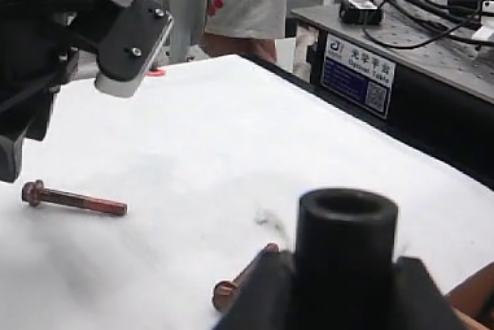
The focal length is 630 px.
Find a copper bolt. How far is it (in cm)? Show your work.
Pixel: (35, 192)
Opposite edges: (22, 191), (122, 203)
Size in the image = sqrt((122 - 22)^2 + (203 - 191)^2) = 101 px
Actual size: about 6.9 cm
Depth = focal length * actual size / size in the image = 630 * 6.9 / 101 = 43.0 cm
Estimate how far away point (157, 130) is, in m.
0.593
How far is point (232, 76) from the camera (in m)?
0.735
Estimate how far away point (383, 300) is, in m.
0.110
